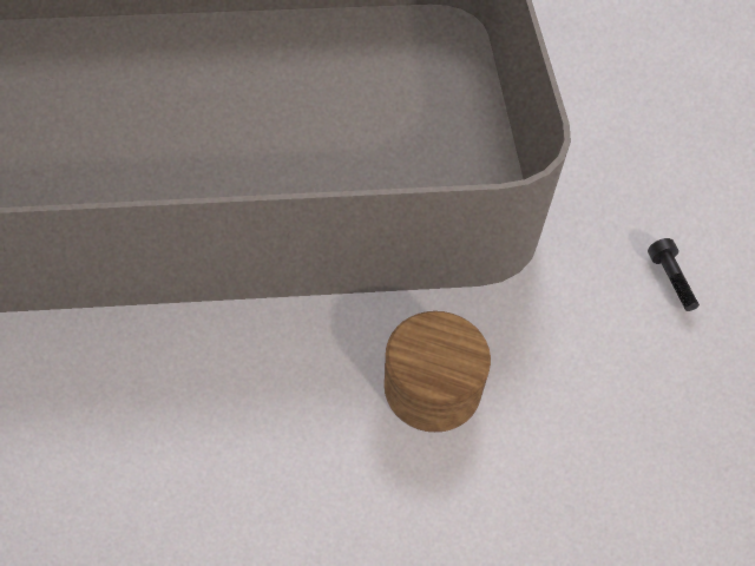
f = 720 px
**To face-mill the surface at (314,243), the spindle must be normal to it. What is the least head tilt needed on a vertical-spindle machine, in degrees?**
90

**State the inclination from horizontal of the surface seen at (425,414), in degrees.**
90

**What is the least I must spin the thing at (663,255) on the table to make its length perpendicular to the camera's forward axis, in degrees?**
79

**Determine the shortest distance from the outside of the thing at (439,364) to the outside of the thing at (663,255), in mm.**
89

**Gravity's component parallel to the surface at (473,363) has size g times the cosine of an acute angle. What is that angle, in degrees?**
90

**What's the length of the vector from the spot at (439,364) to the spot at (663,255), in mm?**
118

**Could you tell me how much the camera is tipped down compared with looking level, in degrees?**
56

